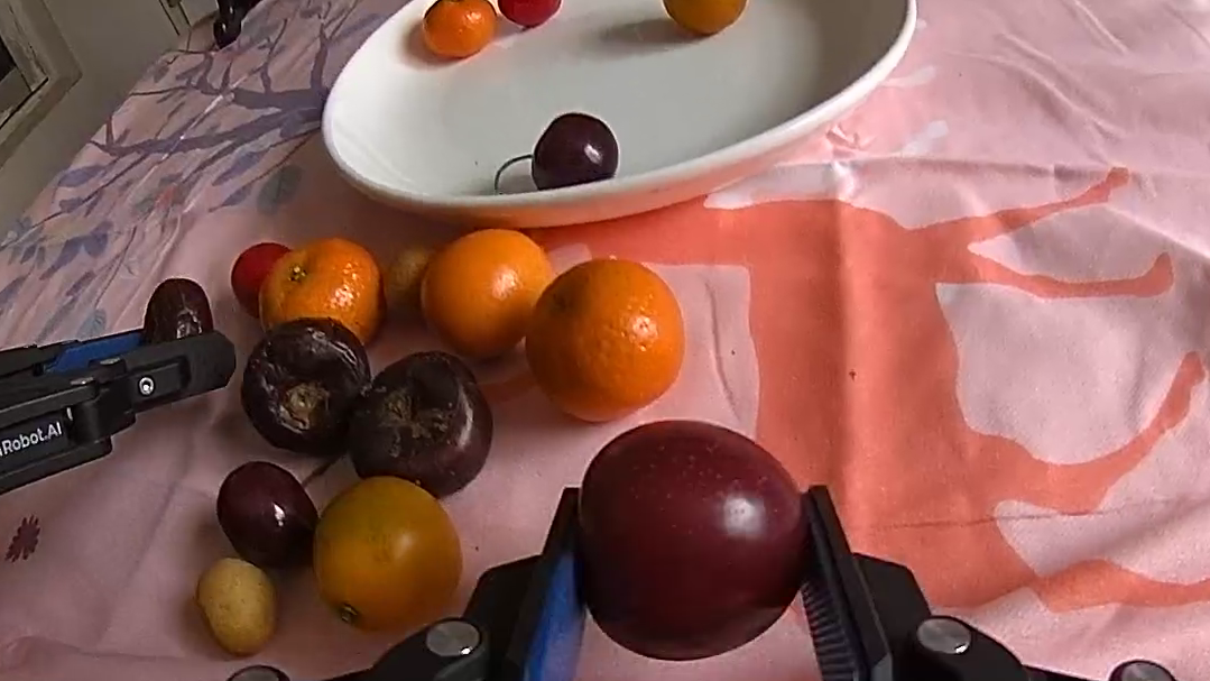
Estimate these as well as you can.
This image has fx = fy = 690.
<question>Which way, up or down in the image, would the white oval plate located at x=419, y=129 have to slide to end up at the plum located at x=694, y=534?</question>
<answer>down</answer>
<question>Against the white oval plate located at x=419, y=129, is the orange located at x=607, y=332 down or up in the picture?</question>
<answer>down</answer>
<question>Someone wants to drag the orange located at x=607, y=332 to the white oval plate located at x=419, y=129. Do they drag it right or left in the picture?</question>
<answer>left</answer>
